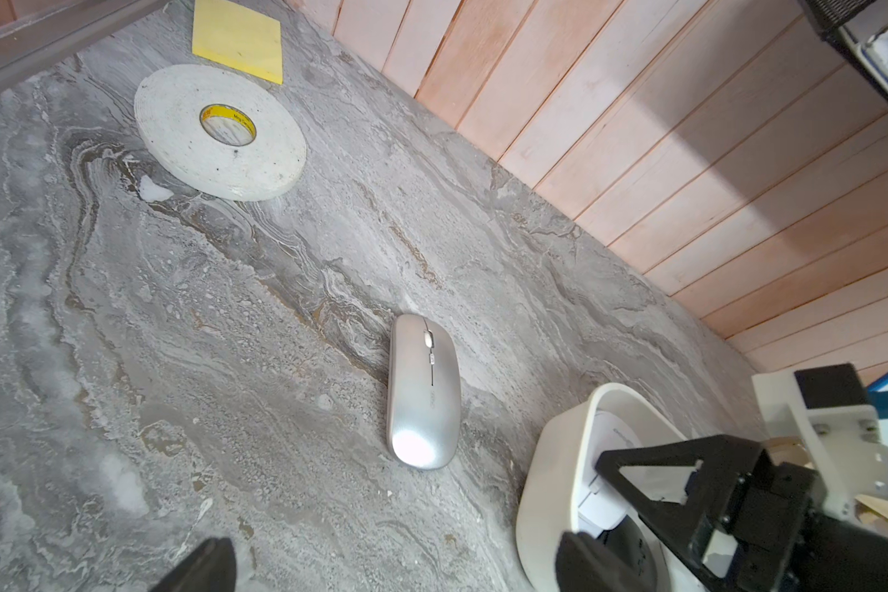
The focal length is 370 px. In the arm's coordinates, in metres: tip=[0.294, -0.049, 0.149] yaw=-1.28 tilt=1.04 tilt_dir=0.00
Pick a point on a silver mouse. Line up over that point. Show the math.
Silver mouse: at (425, 380)
Going straight down, the gripper lands at: (283, 552)
Gap right in the image ≈ 0.078 m
Gap up in the image ≈ 0.099 m
Image right, in the arm's axes = (cos(yaw), sin(yaw)) = (cos(-1.28), sin(-1.28)) = (0.287, -0.958)
Image up, in the arm's axes = (-sin(yaw), cos(yaw)) = (0.958, 0.287)
Move = gap right × image right + gap up × image up = 0.078 × (0.287, -0.958) + 0.099 × (0.958, 0.287) = (0.117, -0.046) m
New position = tip + move = (0.294, -0.049) + (0.117, -0.046) = (0.411, -0.095) m
Distance to move = √(0.117² + (-0.046)²) = 0.126 m
Lined up already (within 0.02 m)? 0.126 ≥ 0.02, so no
